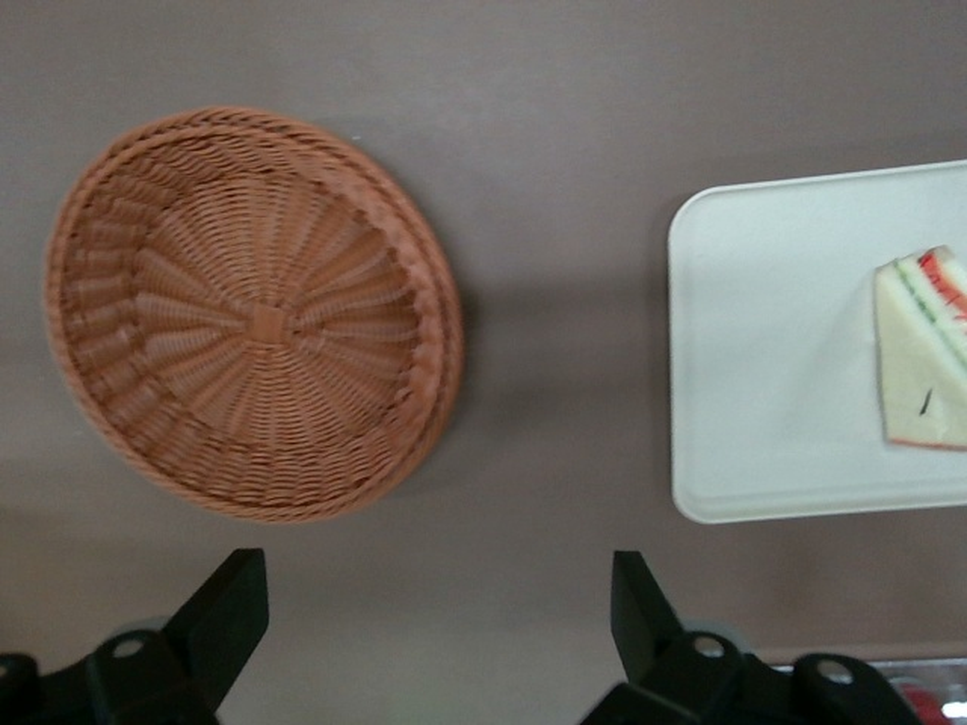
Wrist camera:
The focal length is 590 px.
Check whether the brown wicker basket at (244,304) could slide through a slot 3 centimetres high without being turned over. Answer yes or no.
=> No
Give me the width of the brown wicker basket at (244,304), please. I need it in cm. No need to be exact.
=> Around 29 centimetres, I'd say.
